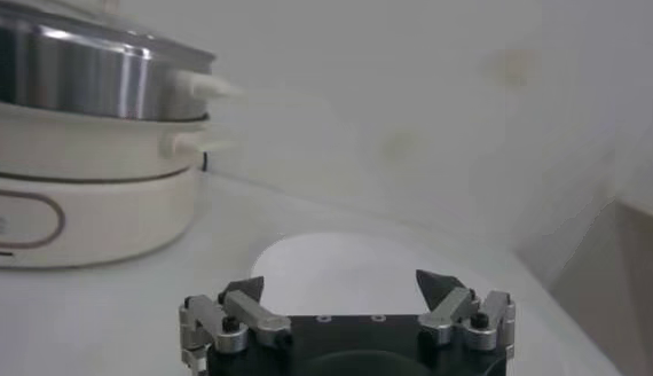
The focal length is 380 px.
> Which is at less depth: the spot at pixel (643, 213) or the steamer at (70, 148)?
That would be the steamer at (70, 148).
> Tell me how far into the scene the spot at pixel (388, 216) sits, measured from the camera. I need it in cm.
Approximately 73.6 cm.
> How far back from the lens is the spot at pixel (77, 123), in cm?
The spot at pixel (77, 123) sits about 30.6 cm away.
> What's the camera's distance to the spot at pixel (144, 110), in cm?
Estimated at 34.2 cm.
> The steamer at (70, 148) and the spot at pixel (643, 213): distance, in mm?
They're about 876 mm apart.
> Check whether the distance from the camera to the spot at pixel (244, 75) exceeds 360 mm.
Yes.
